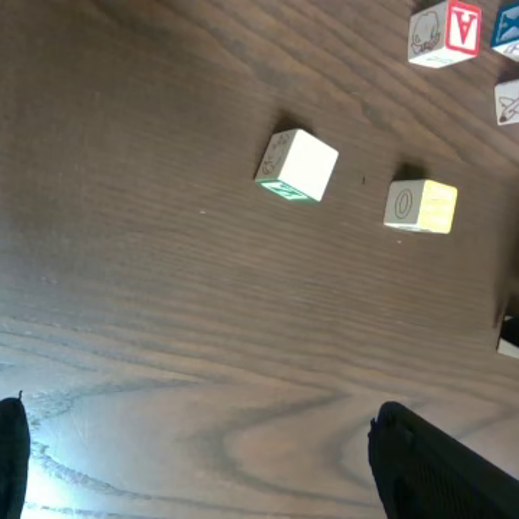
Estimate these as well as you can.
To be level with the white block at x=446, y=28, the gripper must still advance 0.248 metres.
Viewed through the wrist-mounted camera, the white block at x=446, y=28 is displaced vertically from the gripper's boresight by 0.075 metres up.
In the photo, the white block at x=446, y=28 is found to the right of the gripper.
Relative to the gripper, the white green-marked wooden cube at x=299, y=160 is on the right.
